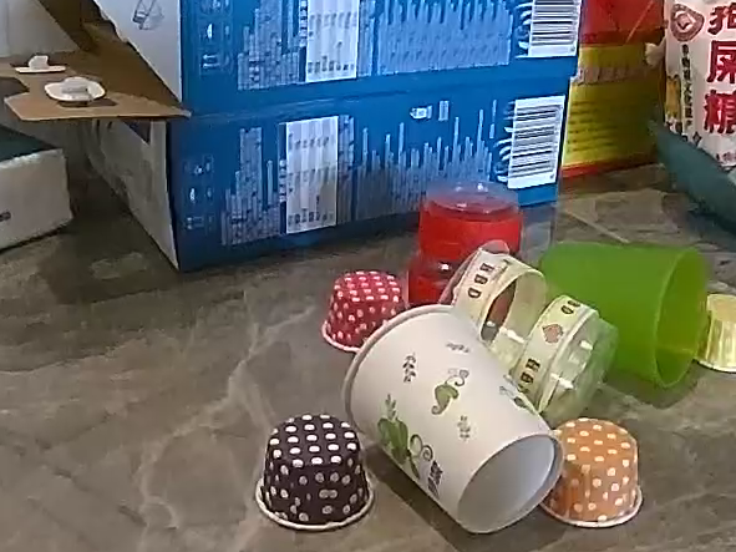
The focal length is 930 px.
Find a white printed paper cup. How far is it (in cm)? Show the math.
Position in the image: (456, 419)
Edges: (378, 329), (518, 518)
Size in pixels = √((518 - 378)² + (518 - 329)²) = 235 px
True size ≈ 9.8 cm
Depth = focal length × true size / size in pixels = 930 × 9.8 / 235 = 38.8 cm
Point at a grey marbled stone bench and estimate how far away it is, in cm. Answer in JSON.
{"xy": [26, 431], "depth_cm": 42.4}
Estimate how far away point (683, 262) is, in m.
0.455
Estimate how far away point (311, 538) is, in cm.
37.2
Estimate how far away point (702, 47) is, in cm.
60.0
